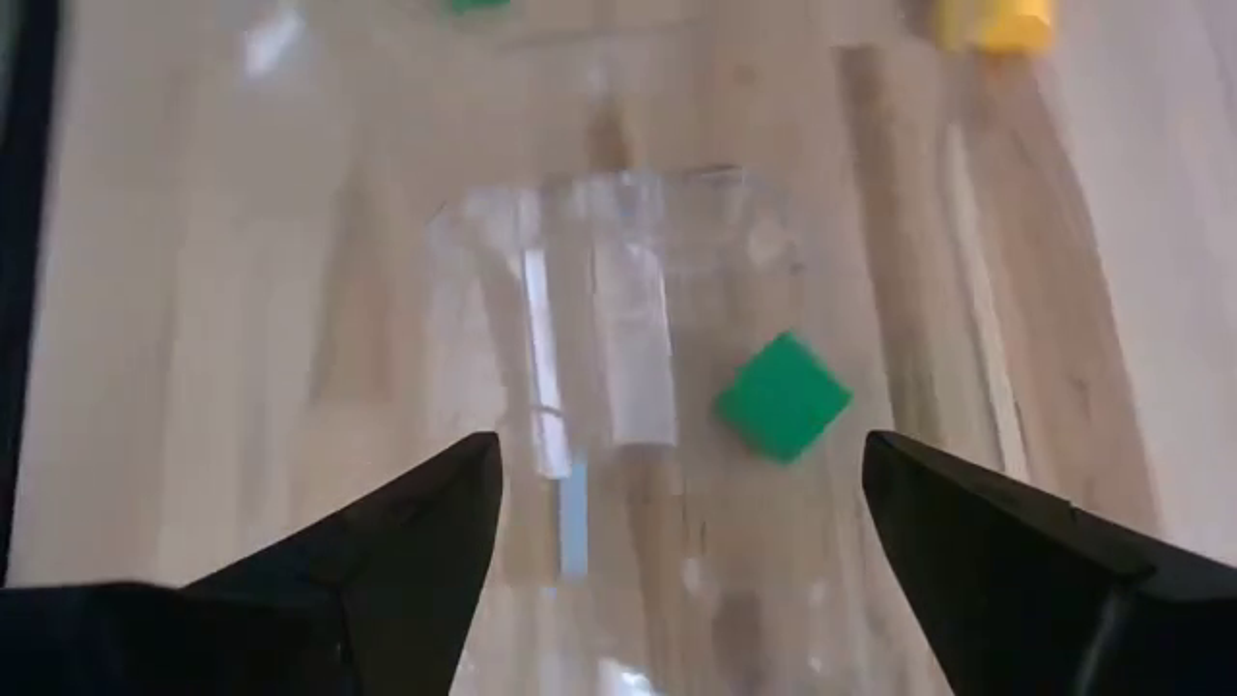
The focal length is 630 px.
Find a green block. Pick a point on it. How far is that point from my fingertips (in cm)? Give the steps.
Where the fingertips would meet: pixel (692, 457), depth: about 10.9 cm
Green block: pixel (785, 395), depth: about 19.1 cm
Ahead = object depth - fingertip depth = 19.1 - 10.9 = 8.2 cm
Right of the fingertips: about 3.6 cm
Down from the fingertips: about -0.5 cm
Straight-line distance = sqrt(ahead^2 + right^2 + down^2) = sqrt(8.2^2 + 3.6^2 + (-0.5)^2) = 9.0 cm
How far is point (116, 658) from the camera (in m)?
0.036
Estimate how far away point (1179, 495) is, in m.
0.216
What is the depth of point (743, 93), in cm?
24.7
